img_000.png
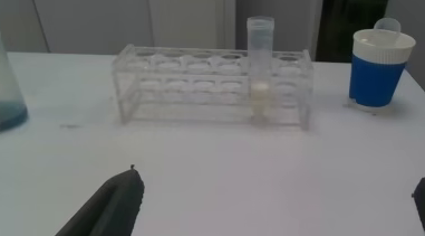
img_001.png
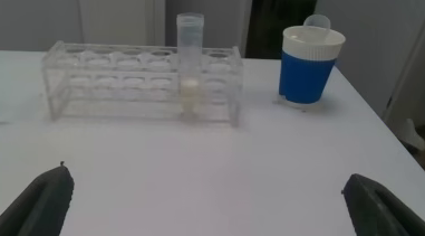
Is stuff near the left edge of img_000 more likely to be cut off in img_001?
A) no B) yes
B
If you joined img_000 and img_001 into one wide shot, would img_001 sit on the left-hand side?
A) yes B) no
B
